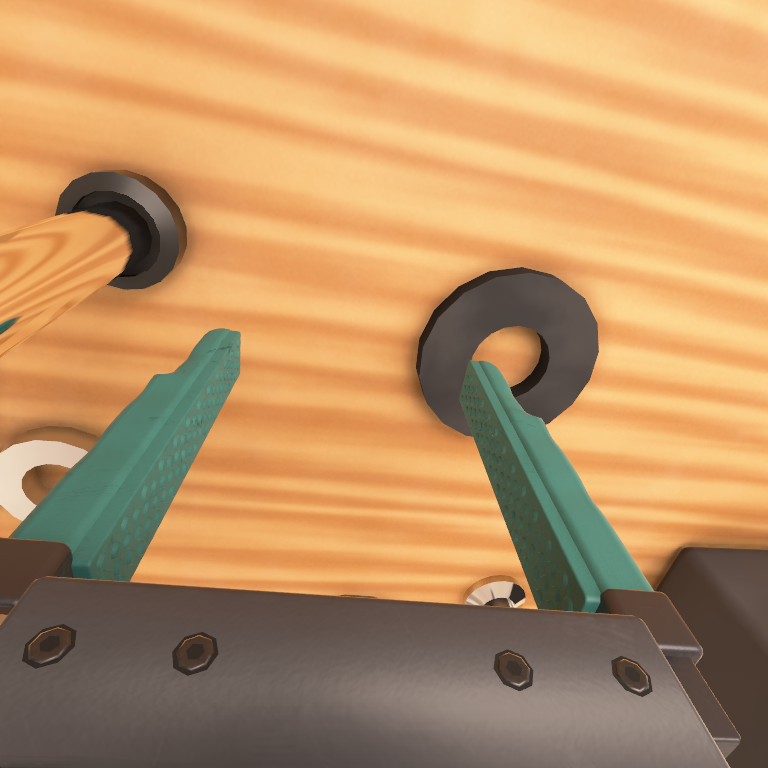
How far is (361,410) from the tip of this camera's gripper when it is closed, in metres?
0.076

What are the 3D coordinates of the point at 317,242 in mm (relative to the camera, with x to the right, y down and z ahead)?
(-29, -61, 198)

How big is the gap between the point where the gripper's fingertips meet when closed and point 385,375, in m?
0.066

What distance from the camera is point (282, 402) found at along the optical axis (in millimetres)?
234

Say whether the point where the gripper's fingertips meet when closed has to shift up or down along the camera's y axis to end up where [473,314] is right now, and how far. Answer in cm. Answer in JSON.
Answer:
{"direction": "up", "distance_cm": 2.5}

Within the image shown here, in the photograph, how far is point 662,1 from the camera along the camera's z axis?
17.1 centimetres

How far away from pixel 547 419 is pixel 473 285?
0.284ft

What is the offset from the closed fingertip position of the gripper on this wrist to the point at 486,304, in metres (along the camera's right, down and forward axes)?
(0.057, -0.030, 0.042)

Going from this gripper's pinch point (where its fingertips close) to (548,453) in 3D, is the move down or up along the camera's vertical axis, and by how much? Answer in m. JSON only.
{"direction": "down", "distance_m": 0.024}

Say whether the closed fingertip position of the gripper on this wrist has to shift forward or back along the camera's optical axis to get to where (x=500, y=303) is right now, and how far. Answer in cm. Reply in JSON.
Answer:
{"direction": "forward", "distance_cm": 4.2}

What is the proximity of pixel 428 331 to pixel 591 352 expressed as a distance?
0.272 feet

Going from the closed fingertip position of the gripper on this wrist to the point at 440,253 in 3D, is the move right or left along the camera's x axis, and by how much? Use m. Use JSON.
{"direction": "right", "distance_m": 0.036}

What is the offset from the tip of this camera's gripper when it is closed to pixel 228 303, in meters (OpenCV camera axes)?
(-0.059, -0.030, 0.039)

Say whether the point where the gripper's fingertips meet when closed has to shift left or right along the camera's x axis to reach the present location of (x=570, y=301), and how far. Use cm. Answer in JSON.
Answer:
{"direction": "right", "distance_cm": 9.7}

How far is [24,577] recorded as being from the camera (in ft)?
0.210

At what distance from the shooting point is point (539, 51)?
6.86 inches

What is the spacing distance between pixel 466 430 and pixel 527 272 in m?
0.085

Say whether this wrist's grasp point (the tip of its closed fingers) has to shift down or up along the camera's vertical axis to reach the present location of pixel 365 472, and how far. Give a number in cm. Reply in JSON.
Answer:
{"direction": "down", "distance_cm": 5.6}

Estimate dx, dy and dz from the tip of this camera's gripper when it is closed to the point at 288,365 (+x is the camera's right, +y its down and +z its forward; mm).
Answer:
(-36, -3, 56)

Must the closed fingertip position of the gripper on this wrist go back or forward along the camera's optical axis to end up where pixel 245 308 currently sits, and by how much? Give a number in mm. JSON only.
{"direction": "forward", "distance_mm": 41}
